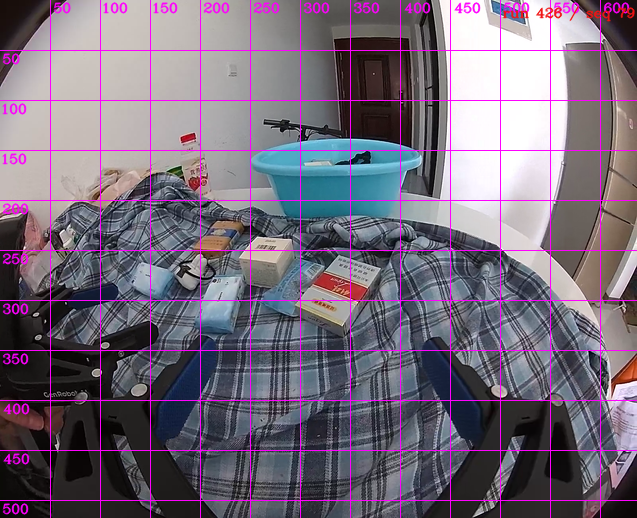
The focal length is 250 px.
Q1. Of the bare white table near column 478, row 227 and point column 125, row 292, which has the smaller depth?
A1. point column 125, row 292

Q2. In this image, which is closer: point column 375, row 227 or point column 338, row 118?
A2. point column 375, row 227

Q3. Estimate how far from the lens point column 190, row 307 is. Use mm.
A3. 277mm

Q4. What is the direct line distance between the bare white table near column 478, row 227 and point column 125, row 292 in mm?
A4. 622mm

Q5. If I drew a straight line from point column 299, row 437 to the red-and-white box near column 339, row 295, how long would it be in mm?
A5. 140mm

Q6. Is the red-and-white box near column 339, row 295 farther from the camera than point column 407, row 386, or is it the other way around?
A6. the red-and-white box near column 339, row 295

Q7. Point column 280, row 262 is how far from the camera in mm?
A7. 278mm

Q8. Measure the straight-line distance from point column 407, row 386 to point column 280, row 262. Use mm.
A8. 187mm

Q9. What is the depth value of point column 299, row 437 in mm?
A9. 154mm

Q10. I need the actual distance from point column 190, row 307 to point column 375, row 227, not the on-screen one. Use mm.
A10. 251mm

